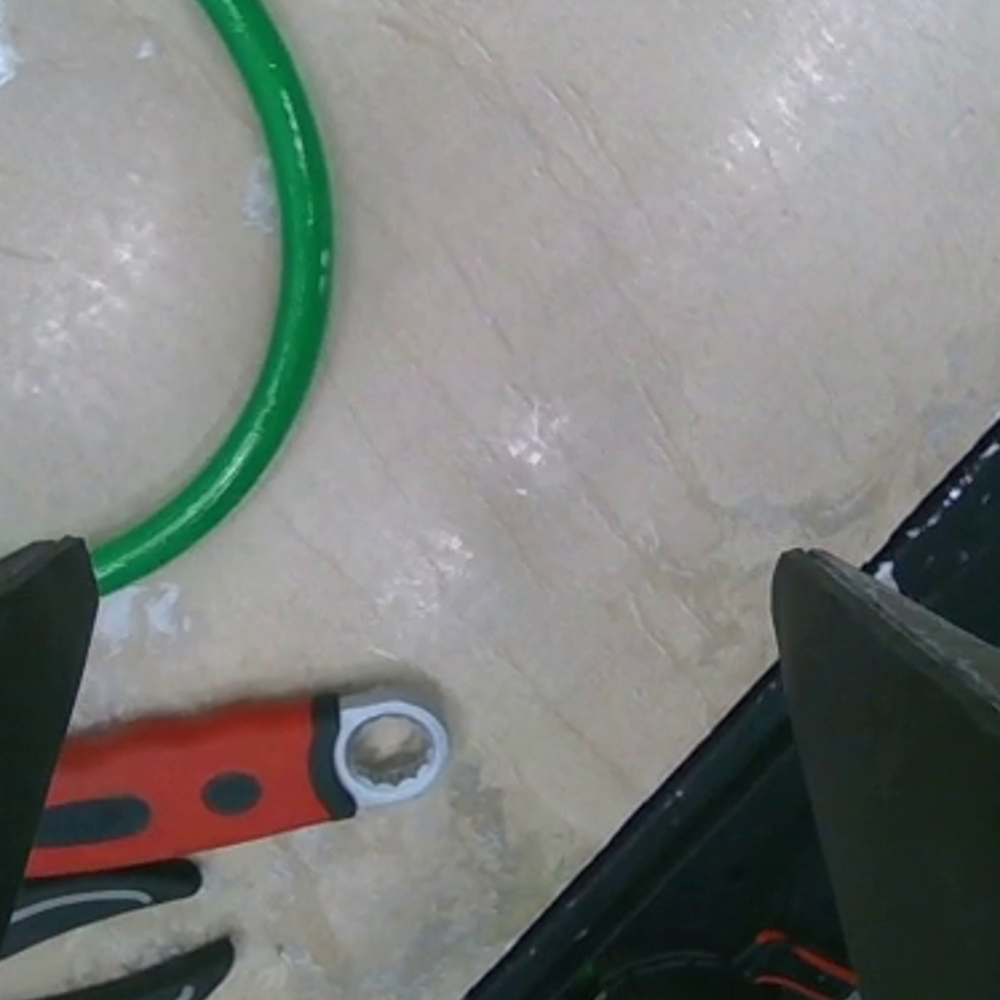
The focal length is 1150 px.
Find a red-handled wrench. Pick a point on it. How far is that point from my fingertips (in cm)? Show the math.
Where the fingertips would meet: at (428, 570), depth ≈ 14.8 cm
Red-handled wrench: at (169, 787), depth ≈ 28.1 cm
Forward = object depth − fingertip depth = 28.1 − 14.8 = 13.3 cm
Right of the fingertips ≈ -7.1 cm
Down from the fingertips ≈ 7.5 cm
Straight-line distance = √(forward² + right² + down²) = √(13.3² + (-7.1)² + 7.5²) = 16.8 cm
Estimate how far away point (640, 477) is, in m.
0.292
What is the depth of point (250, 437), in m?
0.267
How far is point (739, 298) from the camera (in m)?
0.283
